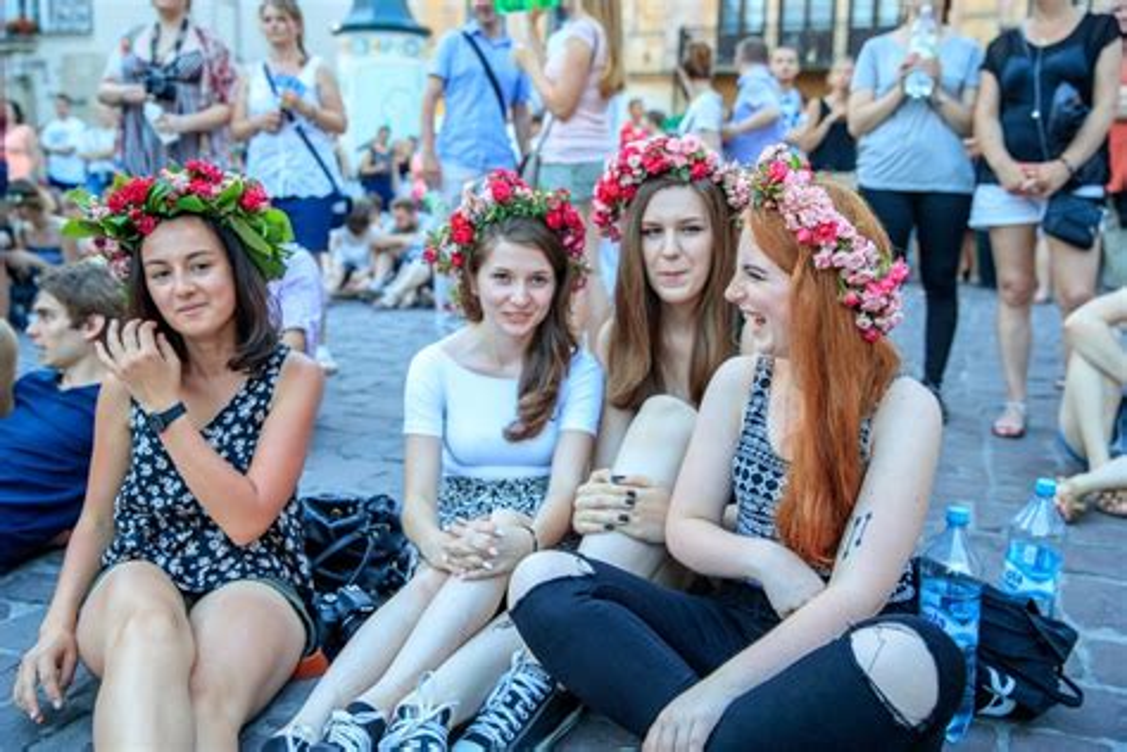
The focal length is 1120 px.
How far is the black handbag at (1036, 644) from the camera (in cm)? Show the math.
Edge pixels: (1028, 598), (1028, 720)
Real span: about 28.3 cm
Span in the image = 720 - 598 = 122 px
Distance = focal length * real span / span in the image = 1120 * 28.3 / 122 = 259.8 cm
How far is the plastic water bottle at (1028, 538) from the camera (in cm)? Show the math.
Edge pixels: (1052, 479), (1039, 610)
Real span: about 35.5 cm
Span in the image = sqrt((1052 - 1039)^2 + (610 - 479)^2) = 132 px
Distance = focal length * real span / span in the image = 1120 * 35.5 / 132 = 301.2 cm
